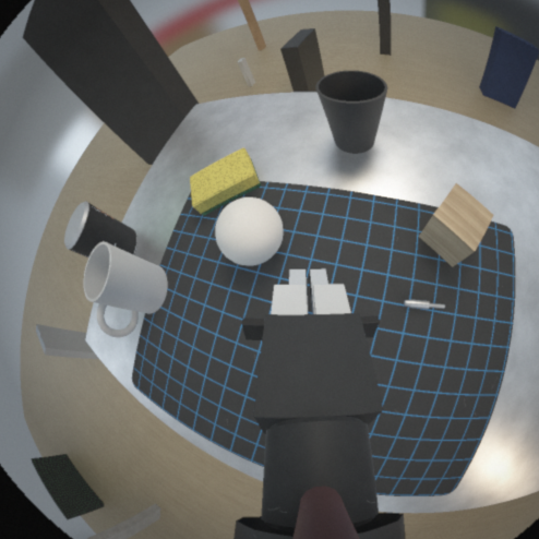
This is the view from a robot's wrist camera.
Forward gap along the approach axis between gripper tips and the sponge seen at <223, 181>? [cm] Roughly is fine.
11 centimetres.
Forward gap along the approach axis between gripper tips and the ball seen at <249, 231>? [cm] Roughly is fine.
1 centimetre.
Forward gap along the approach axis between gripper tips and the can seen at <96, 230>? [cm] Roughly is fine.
5 centimetres.
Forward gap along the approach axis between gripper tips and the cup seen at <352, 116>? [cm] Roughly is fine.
8 centimetres.
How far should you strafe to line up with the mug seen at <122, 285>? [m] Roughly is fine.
Left: 0.19 metres.
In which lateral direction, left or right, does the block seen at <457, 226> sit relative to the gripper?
Right.
